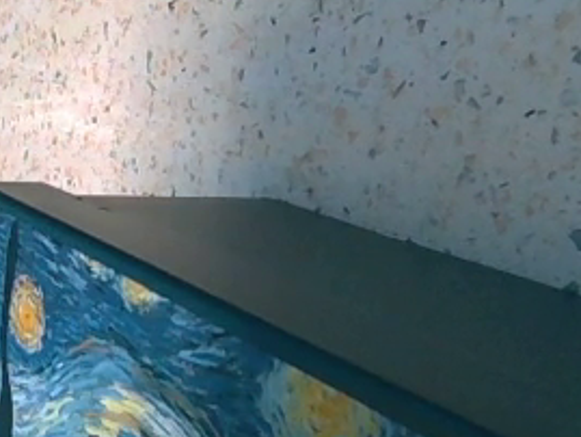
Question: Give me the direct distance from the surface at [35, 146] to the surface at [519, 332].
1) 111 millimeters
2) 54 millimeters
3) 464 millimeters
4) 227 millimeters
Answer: 4) 227 millimeters

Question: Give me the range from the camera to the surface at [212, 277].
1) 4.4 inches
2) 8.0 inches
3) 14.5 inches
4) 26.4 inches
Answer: 1) 4.4 inches

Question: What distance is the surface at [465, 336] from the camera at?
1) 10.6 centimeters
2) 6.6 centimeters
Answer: 1) 10.6 centimeters

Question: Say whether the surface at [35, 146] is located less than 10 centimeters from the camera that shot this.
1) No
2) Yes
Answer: 1) No

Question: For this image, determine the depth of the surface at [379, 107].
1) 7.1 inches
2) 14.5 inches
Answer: 1) 7.1 inches

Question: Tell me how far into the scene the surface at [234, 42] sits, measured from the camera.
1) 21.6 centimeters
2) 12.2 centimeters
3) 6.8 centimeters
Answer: 1) 21.6 centimeters

